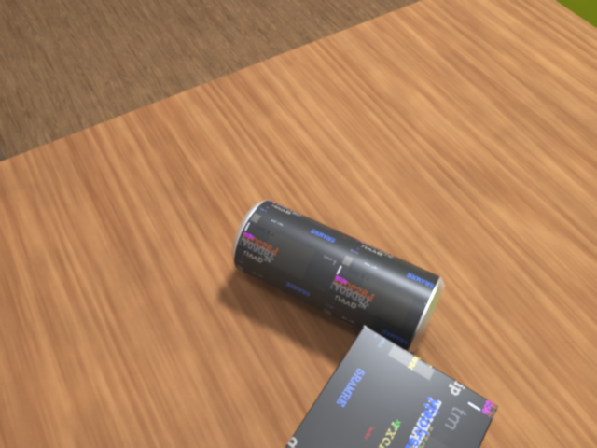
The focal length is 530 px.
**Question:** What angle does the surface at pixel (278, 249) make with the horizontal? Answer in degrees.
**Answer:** 32

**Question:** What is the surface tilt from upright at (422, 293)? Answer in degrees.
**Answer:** 88

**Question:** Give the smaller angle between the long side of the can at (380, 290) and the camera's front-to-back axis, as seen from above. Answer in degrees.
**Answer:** 61

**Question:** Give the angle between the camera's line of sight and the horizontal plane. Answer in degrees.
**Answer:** 56

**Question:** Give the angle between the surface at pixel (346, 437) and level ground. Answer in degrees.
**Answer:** 0

